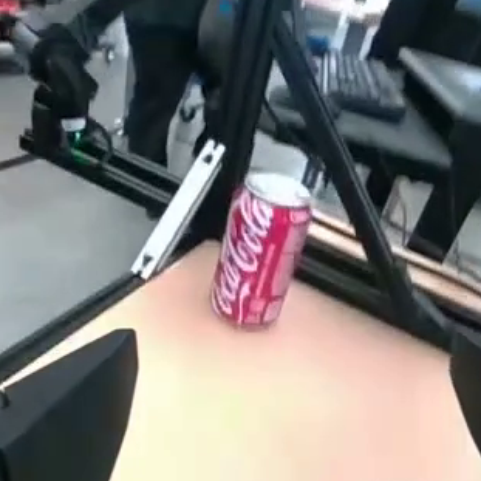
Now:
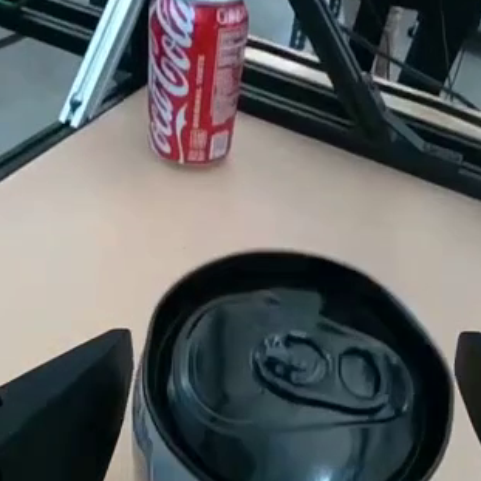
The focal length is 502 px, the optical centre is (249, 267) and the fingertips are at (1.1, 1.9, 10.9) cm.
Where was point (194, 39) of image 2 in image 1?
[269, 232]
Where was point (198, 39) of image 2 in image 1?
[273, 232]
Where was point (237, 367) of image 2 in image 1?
out of view
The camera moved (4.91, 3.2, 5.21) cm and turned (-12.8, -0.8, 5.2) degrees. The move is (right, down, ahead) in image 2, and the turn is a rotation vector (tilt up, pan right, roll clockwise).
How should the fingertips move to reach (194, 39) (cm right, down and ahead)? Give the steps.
Same point in image 1: (269, 232)
Lens distortion: small
With the camera's turn undone = (269, 232) rotated by (12.8, 0.8, -5.2) degrees = (268, 114)
Parallax in y = 114 − 39 = 75 px
Pixels from centre = 114 − 267 = -153 px
Depth = (focal length × move down − pixels from centre × move ahead) / parallax = (502 × 3.2 − (-153) × 5.21) / 75 = (1606.4 − (-797.13)) / 75 = 2403.53 / 75 = 32.0 cm
Right of the camera = (x − centre x) × depth / focal length = (194 − 249) × 32.0 / 502 = -3.5 cm
Down from the camera = (y − centre y) × depth / focal length = (39 − 267) × 32.0 / 502 = -14.5 cm
Offset = (right, down, depth) − fingertips = (-3.5, -14.5, 32.0) − (1.1, 1.9, 10.9) = (-4.6, -16.4, 21.1) cm
If I closed now, would that point be between the fingertips? no
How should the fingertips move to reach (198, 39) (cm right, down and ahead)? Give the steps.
Same point in image 1: (273, 232)
Lens distortion: small
With the camera's turn undone = (273, 232) rotated by (12.8, 0.8, -5.2) degrees = (273, 113)
Parallax in x = 273 − 198 = 75 px
Pixels from centre = 273 − 249 = 24 px
Depth = (focal length × move right − pixels from centre × move ahead) / parallax = (502 × 4.91 − 24 × 5.21) / 75 = (2464.82 − 125.04) / 75 = 2339.78 / 75 = 31.2 cm
Right of the camera = (x − centre x) × depth / focal length = (198 − 249) × 31.2 / 502 = -3.2 cm
Down from the camera = (y − centre y) × depth / focal length = (39 − 267) × 31.2 / 502 = -14.2 cm
Offset = (right, down, depth) − fingertips = (-3.2, -14.2, 31.2) − (1.1, 1.9, 10.9) = (-4.3, -16.1, 20.3) cm
If I closed now, would that point be between the fingertips? no
